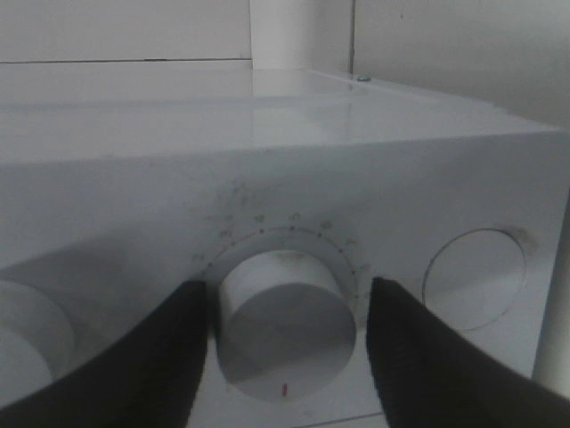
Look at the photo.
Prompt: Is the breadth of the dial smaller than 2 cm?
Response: No.

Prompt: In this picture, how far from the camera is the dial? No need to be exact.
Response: Looking through the camera, the dial is about 11 cm away.

